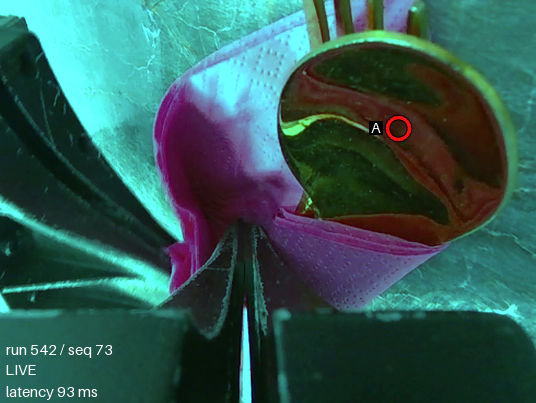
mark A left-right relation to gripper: right
